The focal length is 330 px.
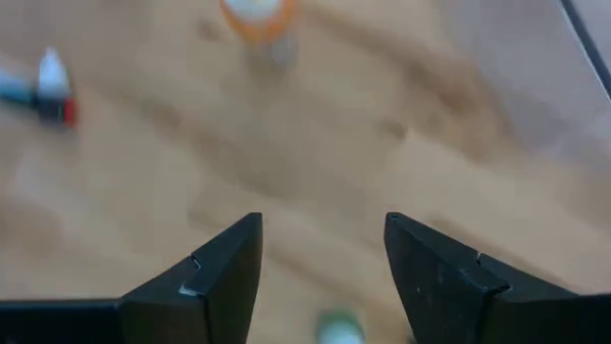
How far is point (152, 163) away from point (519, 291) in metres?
0.219

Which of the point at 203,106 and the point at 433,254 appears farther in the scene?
the point at 203,106

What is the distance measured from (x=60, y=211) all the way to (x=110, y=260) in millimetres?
49

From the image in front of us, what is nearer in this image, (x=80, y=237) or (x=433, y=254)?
(x=433, y=254)

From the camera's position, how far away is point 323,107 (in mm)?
224

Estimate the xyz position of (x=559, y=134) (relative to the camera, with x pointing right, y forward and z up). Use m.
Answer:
(0.174, 0.228, 0.026)

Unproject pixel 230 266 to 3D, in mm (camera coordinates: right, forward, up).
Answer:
(-16, 71, -20)

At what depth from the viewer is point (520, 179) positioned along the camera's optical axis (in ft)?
0.751

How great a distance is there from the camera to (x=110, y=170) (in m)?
0.223

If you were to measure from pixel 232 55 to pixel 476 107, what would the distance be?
16.9cm

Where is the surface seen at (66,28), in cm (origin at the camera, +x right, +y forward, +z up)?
(-16.0, 21.8, 9.6)

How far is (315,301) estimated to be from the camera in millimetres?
229

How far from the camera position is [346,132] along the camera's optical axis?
0.738 feet

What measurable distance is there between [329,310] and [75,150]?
20.7 centimetres

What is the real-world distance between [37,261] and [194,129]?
14.9 centimetres

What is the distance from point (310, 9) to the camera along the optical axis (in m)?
0.221

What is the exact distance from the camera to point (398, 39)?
0.223 meters

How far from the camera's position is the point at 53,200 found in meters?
0.226

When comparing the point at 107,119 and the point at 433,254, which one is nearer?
the point at 433,254

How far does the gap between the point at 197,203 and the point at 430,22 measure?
0.199 m

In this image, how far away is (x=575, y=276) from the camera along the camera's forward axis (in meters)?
0.232
